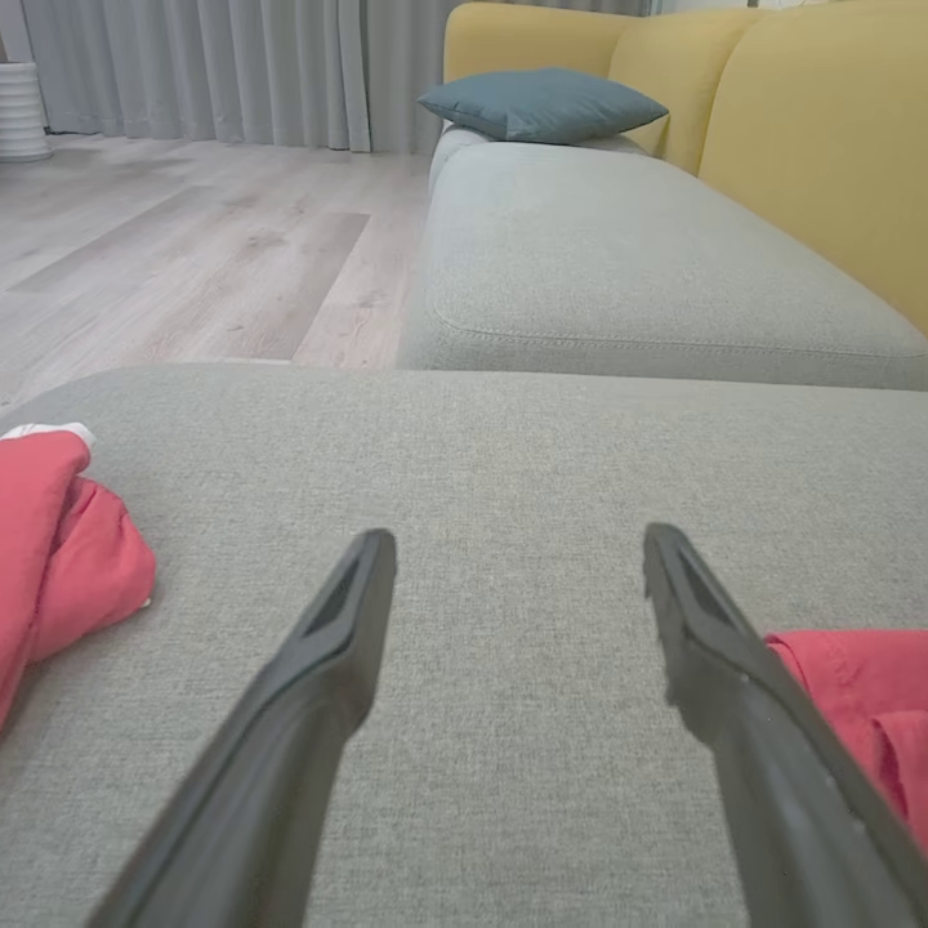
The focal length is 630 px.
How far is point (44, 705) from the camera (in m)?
0.196
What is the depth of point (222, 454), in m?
0.317
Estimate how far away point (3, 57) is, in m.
2.491
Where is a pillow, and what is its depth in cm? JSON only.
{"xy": [540, 102], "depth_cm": 150.2}
